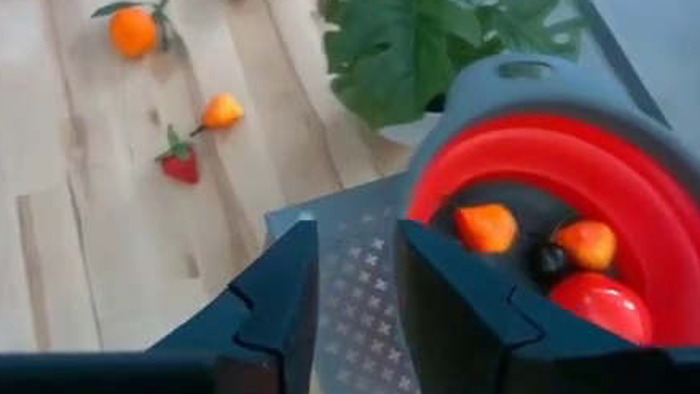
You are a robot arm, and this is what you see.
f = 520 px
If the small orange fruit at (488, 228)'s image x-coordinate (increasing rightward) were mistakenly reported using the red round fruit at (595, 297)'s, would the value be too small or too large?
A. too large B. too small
A
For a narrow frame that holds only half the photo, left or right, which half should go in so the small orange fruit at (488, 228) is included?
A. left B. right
B
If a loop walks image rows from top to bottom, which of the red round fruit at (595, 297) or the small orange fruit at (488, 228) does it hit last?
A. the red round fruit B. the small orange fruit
A
